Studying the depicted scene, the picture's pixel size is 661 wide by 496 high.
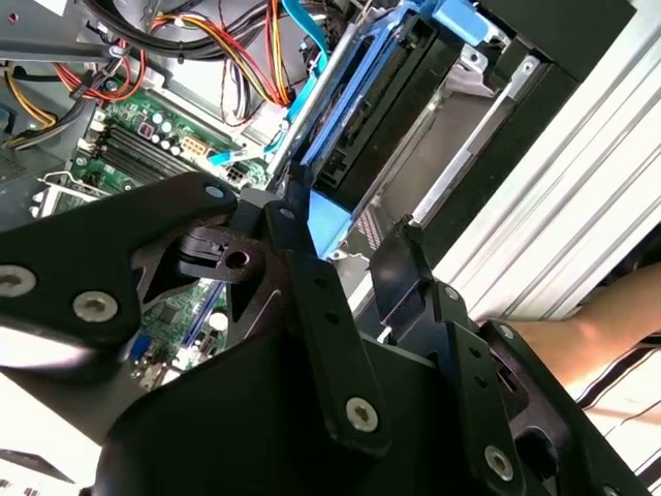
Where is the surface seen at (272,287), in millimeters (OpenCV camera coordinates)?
(-13, 10, 94)

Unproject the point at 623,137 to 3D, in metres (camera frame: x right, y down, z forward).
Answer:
(0.274, -0.100, 0.376)

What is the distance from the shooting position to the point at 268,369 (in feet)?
0.236

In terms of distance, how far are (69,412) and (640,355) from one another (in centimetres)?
57.4

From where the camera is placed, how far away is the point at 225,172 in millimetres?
358

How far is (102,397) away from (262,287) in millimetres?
44

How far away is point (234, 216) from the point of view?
0.356 ft

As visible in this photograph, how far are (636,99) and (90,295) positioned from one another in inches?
17.92

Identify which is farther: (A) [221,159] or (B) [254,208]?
(A) [221,159]

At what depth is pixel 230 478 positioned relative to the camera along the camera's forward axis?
0.054 m

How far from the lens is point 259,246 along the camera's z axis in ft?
0.348

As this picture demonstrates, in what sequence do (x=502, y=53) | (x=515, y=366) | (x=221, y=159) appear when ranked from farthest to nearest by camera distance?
(x=221, y=159) → (x=502, y=53) → (x=515, y=366)

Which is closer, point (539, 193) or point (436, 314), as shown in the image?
point (436, 314)

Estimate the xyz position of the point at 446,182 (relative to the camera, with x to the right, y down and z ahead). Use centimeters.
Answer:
(6.1, -3.3, 21.3)

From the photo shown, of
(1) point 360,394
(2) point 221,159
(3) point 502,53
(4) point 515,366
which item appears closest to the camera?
(1) point 360,394

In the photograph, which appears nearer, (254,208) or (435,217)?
(254,208)

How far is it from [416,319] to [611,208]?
389 mm

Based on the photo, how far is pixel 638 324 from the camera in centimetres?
42.8

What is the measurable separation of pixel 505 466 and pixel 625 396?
547 mm

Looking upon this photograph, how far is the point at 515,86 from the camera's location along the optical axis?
195 millimetres

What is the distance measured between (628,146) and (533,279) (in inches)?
6.06

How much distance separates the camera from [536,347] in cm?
42.4

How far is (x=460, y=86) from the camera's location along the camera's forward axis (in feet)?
0.829
